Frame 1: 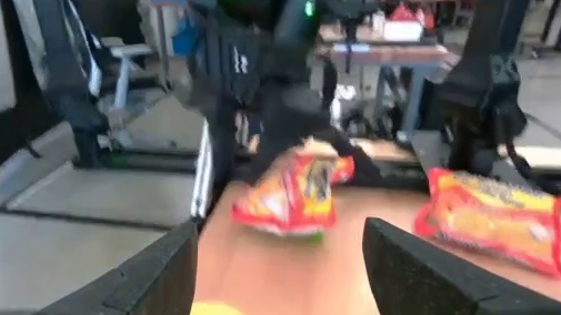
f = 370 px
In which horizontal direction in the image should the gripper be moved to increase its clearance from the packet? Left
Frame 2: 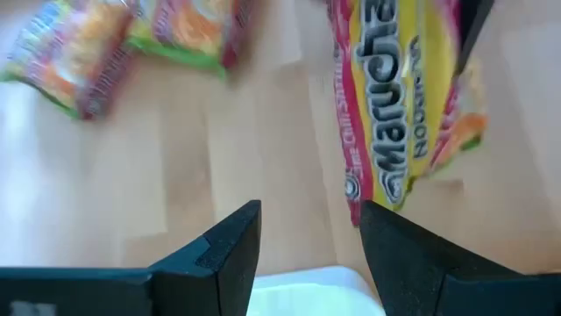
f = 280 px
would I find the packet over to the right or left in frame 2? Left
